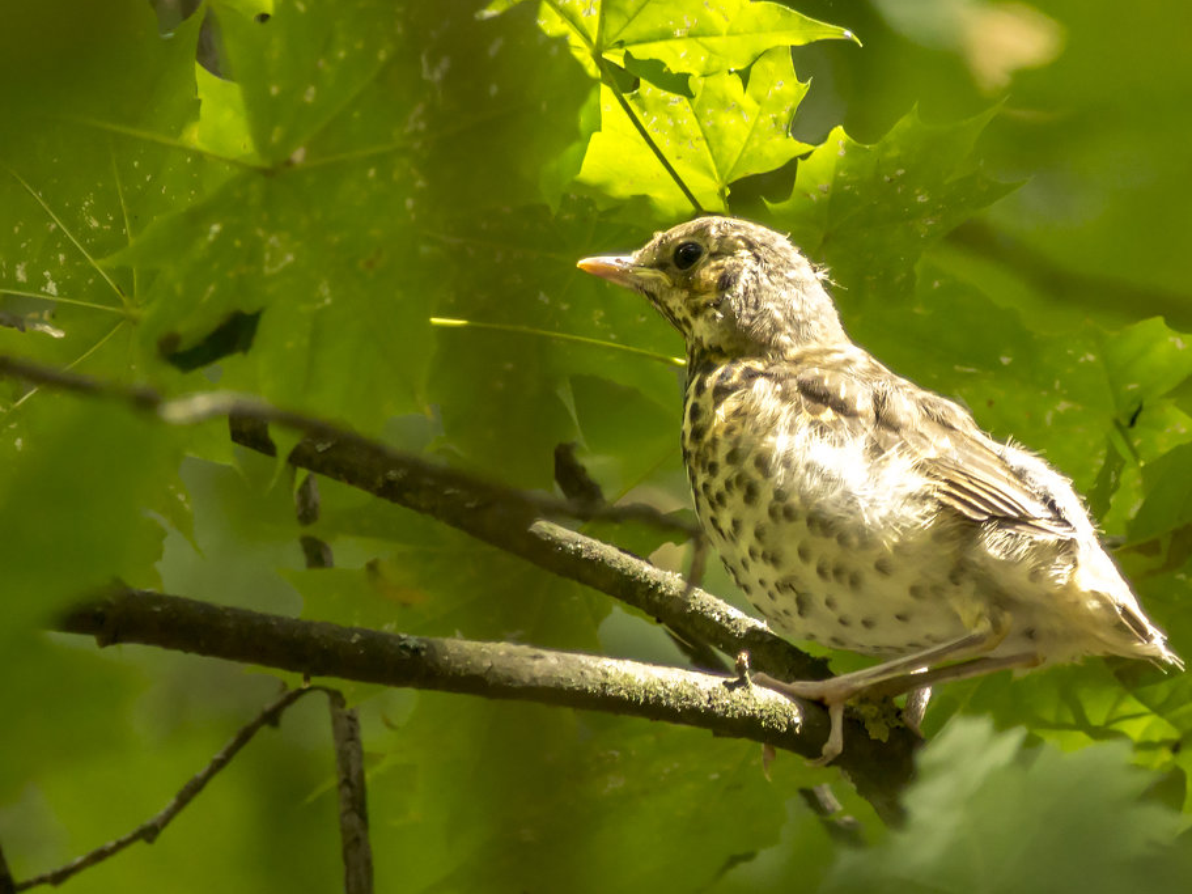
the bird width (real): 7.6 cm
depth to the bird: 46.4 cm
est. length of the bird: 16.0 cm
